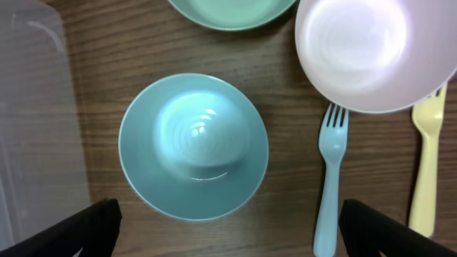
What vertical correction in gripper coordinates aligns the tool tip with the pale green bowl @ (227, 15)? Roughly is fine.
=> The gripper's vertical error to the pale green bowl @ (227, 15), expressed in its own frame, is 0.08 metres up.
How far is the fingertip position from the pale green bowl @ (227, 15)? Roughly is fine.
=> From the fingertips, the distance to the pale green bowl @ (227, 15) comes to 0.18 metres.
